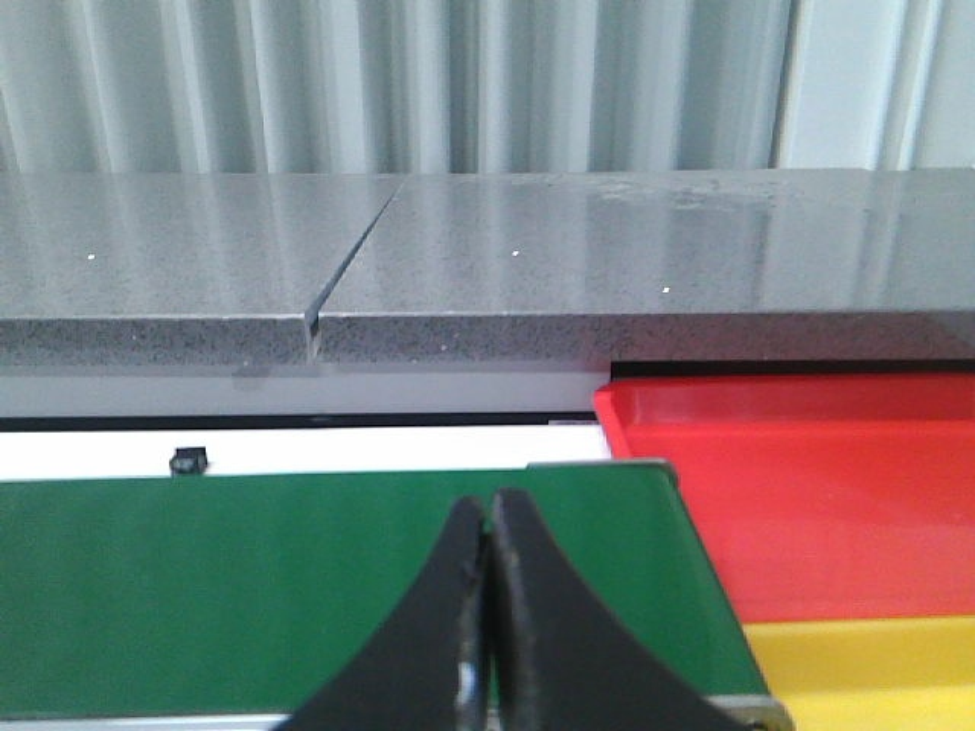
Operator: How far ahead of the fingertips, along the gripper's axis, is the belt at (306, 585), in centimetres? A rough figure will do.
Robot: Approximately 16 centimetres.
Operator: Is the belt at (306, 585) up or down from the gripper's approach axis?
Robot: Down.
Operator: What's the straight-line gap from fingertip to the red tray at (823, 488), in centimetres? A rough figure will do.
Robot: Approximately 43 centimetres.
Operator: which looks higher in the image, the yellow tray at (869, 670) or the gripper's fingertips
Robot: The gripper's fingertips.
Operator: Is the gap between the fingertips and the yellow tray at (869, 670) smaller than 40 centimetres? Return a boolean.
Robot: True
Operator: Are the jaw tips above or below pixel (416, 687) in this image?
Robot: Above.
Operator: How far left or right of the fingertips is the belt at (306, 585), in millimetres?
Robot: 75 millimetres left.
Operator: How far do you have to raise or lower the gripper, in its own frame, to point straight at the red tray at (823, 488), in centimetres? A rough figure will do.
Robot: 18 centimetres down.
